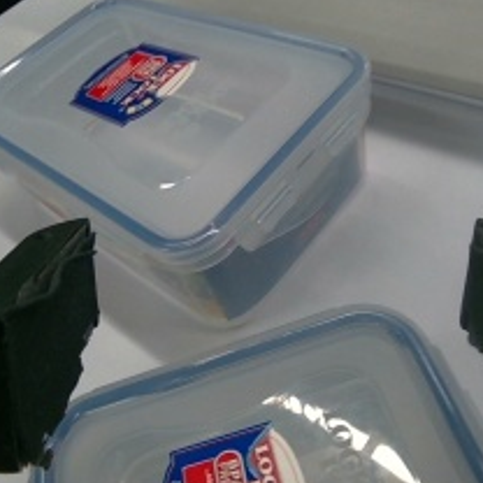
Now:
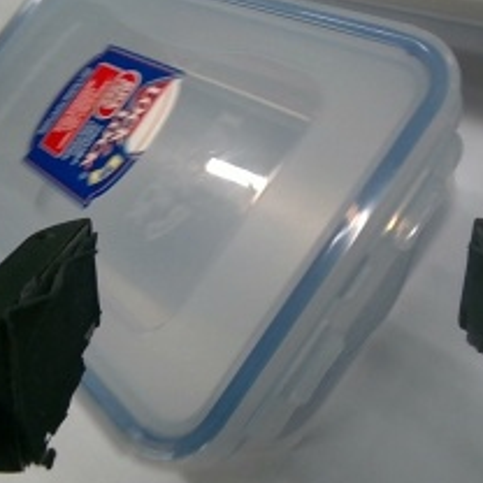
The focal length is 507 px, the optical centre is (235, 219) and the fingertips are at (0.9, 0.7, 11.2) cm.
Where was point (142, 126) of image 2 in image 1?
[168, 84]
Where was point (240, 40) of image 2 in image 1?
[237, 44]
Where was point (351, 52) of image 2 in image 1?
[306, 54]
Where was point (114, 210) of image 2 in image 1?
[146, 127]
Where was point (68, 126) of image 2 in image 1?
[109, 84]
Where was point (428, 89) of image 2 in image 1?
[350, 73]
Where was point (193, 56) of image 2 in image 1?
[203, 51]
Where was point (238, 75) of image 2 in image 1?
[235, 61]
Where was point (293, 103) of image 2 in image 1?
[268, 77]
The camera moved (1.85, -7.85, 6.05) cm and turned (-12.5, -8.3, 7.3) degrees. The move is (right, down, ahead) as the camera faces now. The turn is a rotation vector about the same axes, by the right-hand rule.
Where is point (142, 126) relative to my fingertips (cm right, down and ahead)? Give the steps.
Match in image 1: (168, 84)
Lens distortion: small
Without the rotation = (168, 84) rotated by (12.5, 8.3, -7.3) degrees = (214, -35)
Shift in y = -35 - 126 = -161 px
Pixels from centre = -35 - 219 = -254 px
Depth = (focal length * move down - pixels from centre * move ahead) / shift = (507 * (-7.85) - (-254) * 6.05) / (-161) = (-3979.95 - (-1536.7)) / (-161) = -2443.25 / (-161) = 15.2 cm
Right of the camera = (x - centre x) * depth / focal length = (142 - 235) * 15.2 / 507 = -2.8 cm
Down from the camera = (y - centre y) * depth / focal length = (126 - 219) * 15.2 / 507 = -2.8 cm
From the fingertips = (right, down, depth) - fingertips = (-2.8, -2.8, 15.2) - (0.9, 0.7, 11.2) = (-3.7, -3.5, 4.0) cm
Would the fingertips close on that exact spot? no
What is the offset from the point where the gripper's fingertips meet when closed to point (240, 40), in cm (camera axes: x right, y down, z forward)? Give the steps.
Match in image 1: (237, 44)
Lens distortion: small
Without the rotation = (237, 44) rotated by (12.5, 8.3, -7.3) degrees = (283, -98)
Shift in y = -98 - 40 = -138 px
Pixels from centre = -98 - 219 = -317 px
Depth = (focal length * move down - pixels from centre * move ahead) / shift = (507 * (-7.85) - (-317) * 6.05) / (-138) = (-3979.95 - (-1917.85)) / (-138) = -2062.1 / (-138) = 14.9 cm
Right of the camera = (x - centre x) * depth / focal length = (240 - 235) * 14.9 / 507 = 0.1 cm
Down from the camera = (y - centre y) * depth / focal length = (40 - 219) * 14.9 / 507 = -5.3 cm
From the fingertips = (right, down, depth) - fingertips = (0.1, -5.3, 14.9) - (0.9, 0.7, 11.2) = (-0.8, -6.0, 3.7) cm
Would the fingertips close on that exact spot? no
